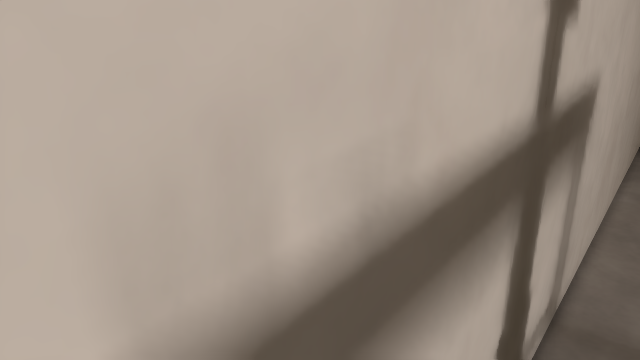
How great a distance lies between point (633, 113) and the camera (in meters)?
1.918

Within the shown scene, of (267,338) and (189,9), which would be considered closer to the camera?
(189,9)

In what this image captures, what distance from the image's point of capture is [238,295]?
0.830 feet

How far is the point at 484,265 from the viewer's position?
24.46 inches

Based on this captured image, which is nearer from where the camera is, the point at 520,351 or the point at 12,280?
the point at 12,280

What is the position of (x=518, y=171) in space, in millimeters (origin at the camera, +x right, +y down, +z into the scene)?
(289, -12, 663)

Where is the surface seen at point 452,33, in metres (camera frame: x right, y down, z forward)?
(0.117, -0.129, 0.400)

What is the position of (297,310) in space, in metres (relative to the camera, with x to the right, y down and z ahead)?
(-0.015, 0.086, 0.300)

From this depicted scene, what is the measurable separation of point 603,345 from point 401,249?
102.7 cm

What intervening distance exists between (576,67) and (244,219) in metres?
0.815

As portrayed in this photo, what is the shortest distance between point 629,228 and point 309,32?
188.1 cm

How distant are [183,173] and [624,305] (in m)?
1.455

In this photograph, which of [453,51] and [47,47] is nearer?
[47,47]

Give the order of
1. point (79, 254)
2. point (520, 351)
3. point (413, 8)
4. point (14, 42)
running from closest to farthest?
1. point (14, 42)
2. point (79, 254)
3. point (413, 8)
4. point (520, 351)

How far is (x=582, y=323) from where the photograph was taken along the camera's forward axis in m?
1.213

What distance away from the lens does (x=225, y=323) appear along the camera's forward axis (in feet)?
0.818

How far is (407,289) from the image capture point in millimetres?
433

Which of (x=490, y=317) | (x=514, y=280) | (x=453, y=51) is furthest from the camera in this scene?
(x=514, y=280)

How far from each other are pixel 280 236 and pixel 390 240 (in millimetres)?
142

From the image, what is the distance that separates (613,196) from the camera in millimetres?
1952

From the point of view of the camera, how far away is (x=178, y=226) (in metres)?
0.212

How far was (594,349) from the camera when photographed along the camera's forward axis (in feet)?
3.680

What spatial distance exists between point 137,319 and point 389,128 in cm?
22.1
